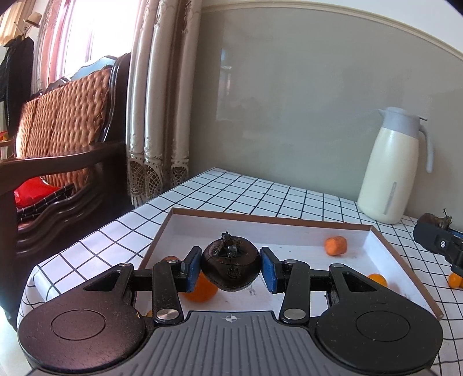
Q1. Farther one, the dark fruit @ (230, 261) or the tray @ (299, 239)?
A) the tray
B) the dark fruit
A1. A) the tray

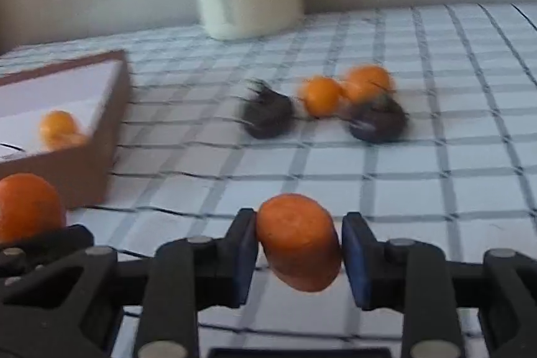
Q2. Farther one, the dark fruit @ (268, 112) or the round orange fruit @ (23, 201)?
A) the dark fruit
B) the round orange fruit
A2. A) the dark fruit

